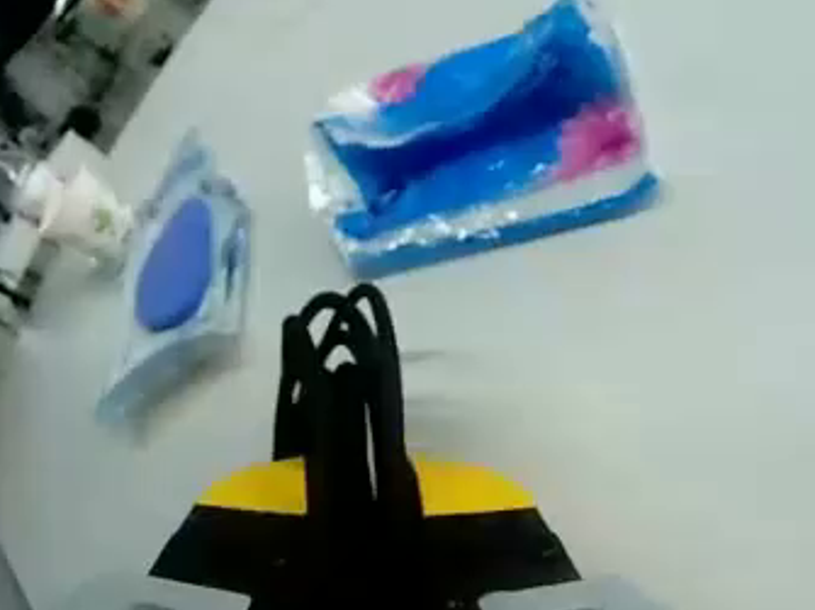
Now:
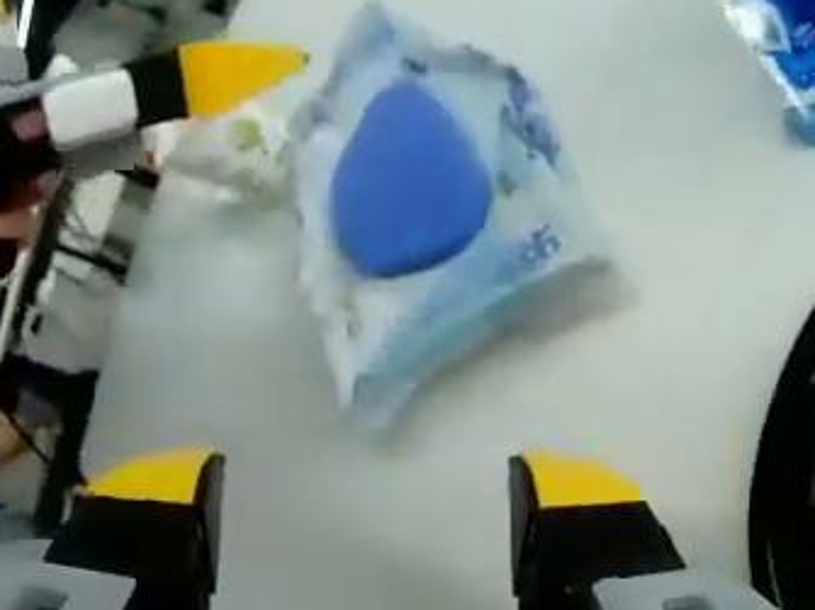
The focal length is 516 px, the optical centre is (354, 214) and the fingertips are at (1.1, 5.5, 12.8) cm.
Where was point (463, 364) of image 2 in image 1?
[174, 387]
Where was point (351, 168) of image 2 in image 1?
[155, 254]
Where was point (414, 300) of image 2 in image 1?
[155, 346]
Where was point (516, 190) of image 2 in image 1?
[213, 286]
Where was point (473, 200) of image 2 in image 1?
[198, 288]
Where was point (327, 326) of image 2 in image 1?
[115, 359]
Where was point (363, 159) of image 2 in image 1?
[163, 248]
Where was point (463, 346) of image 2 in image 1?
[163, 375]
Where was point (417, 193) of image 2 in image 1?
[178, 277]
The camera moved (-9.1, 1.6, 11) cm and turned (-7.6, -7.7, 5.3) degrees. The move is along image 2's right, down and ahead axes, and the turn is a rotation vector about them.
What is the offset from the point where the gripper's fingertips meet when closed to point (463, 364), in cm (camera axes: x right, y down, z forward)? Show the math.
Match in image 1: (174, 387)
Lens distortion: too large to triangulate
Depth by eye ≈ 16.8 cm
Right of the camera ≈ 3.7 cm
Down from the camera ≈ 5.1 cm
Offset = (right, down, depth) − fingertips = (3.7, 5.1, 16.8) − (1.1, 5.5, 12.8) = (2.6, -0.4, 4.0) cm
Would closing now pinch that exact spot? no
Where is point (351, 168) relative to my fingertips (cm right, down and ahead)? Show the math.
Match in image 1: (155, 254)
Lens distortion: too large to triangulate
Depth by eye ≈ 25.3 cm
Right of the camera = (x − centre x) × depth ÷ focal length = (351 − 354) × 25.3 ÷ 516 = -0.1 cm
Down from the camera = (y − centre y) × depth ÷ focal length = (168 − 214) × 25.3 ÷ 516 = -2.3 cm
Offset = (right, down, depth) − fingertips = (-0.1, -2.3, 25.3) − (1.1, 5.5, 12.8) = (-1.2, -7.8, 12.5) cm
Would closing now pinch that exact spot? no
